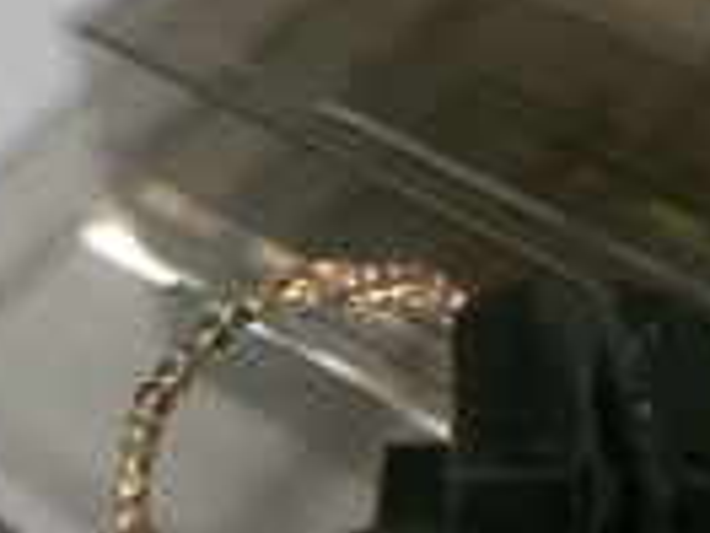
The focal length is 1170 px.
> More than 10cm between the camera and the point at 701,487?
no
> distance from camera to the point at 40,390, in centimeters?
Roughly 29.4cm.
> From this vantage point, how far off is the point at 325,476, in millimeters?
Its depth is about 273mm.
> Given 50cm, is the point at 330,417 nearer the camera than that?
yes
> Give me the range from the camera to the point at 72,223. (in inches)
Approximately 13.0in.
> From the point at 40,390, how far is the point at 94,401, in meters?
It comes to 0.014m.
